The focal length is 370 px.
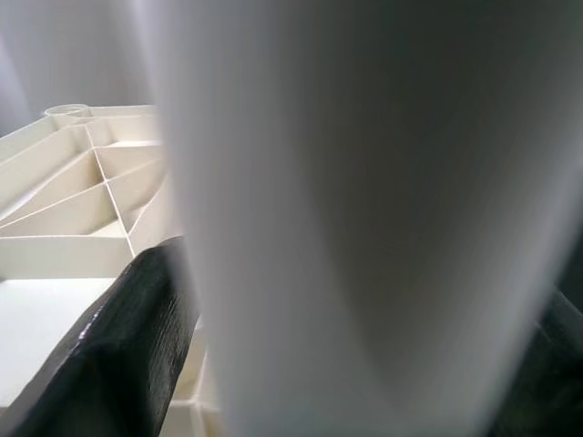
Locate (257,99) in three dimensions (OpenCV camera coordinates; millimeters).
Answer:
(-4, -14, 44)

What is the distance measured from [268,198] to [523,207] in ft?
0.165

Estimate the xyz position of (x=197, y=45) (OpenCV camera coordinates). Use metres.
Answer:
(-0.011, -0.020, 0.043)

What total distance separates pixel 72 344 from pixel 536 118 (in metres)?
0.078

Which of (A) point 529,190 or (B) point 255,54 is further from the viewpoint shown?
(A) point 529,190

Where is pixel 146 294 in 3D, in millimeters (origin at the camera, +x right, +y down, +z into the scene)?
(-26, 14, 65)

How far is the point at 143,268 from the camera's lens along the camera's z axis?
7.3 cm

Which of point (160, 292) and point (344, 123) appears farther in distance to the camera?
point (160, 292)

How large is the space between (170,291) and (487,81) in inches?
2.54

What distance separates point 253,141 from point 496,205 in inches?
1.69

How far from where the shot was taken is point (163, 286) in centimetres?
6.7

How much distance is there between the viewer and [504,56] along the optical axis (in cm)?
4.5

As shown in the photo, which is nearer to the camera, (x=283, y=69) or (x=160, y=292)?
(x=283, y=69)

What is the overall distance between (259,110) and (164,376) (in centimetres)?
4.9

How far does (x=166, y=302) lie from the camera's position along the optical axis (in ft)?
0.217

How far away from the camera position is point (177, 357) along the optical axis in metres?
0.069

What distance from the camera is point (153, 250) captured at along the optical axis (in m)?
0.079

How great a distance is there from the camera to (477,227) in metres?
0.062

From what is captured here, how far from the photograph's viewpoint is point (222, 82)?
4.5cm

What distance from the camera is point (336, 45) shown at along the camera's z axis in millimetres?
48
